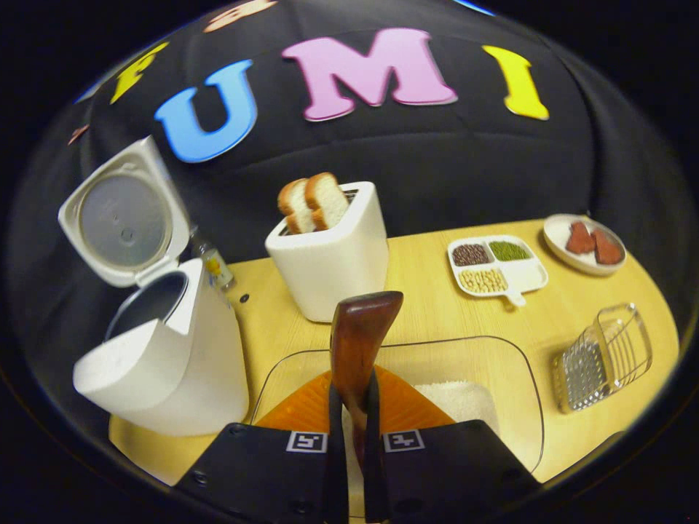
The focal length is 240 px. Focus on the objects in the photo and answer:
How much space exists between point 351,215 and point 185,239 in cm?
26.6

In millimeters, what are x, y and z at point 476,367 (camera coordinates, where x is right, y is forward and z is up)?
(148, 217, -139)

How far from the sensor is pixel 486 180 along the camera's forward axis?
49.0 cm

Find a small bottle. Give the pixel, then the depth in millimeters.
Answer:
(213,262), 468 millimeters

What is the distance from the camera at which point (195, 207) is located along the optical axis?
1.870 ft

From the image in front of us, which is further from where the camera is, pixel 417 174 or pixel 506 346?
pixel 417 174

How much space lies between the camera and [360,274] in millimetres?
284

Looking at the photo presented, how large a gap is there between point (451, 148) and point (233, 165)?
0.54 metres

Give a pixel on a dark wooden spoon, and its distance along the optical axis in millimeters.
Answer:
[362,335], 87 millimeters

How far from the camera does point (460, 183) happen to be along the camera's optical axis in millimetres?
506

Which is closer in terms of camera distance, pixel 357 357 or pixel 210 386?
pixel 357 357

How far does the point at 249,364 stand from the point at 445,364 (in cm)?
28.5

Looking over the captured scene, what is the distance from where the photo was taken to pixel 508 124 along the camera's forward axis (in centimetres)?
38.2

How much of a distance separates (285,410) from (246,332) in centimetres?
33.8

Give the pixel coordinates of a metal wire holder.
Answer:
[603, 356]

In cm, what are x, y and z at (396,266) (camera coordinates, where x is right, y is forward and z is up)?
(8.7, 42.7, -0.8)

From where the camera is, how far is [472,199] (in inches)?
20.81

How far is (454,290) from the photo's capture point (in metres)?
0.33

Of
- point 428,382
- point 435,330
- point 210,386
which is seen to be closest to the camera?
point 210,386

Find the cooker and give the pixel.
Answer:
(162, 364)

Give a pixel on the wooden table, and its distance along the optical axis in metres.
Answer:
(425, 306), 0.325 metres

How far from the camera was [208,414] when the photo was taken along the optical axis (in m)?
0.15
